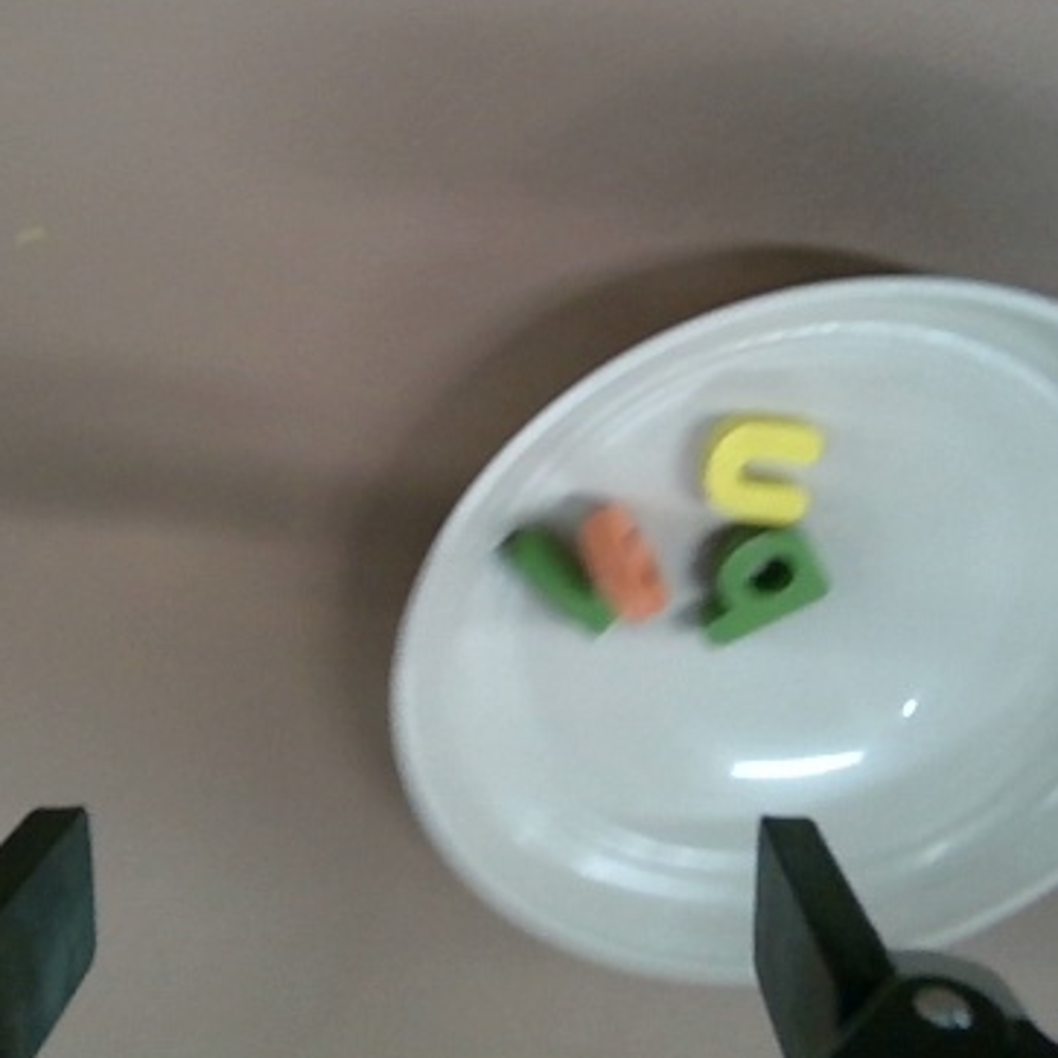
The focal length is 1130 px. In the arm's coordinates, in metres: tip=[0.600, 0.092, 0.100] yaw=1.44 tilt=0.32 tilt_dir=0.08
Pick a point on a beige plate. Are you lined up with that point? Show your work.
Beige plate: at (1027, 689)
Spot straight below the gripper: (425, 556)
Gap right in the picture ≈ 0.152 m
Gap up in the picture ≈ -0.060 m
Picture right, in the arm's axes = (cos(yaw), sin(yaw)) = (cos(1.44), sin(1.44)) = (0.130, 0.991)
Picture up, in the arm's axes = (-sin(yaw), cos(yaw)) = (-0.991, 0.130)
Move = gap right × picture right + gap up × picture up = 0.152 × (0.130, 0.991) + (-0.060) × (-0.991, 0.130) = (0.079, 0.143) m
Target = tip + move = (0.600, 0.092) + (0.079, 0.143) = (0.679, 0.235) m
Length of the move = √(0.079² + 0.143²) = 0.163 m
Lined up (within 0.02 m)? 0.163 ≥ 0.02, so no
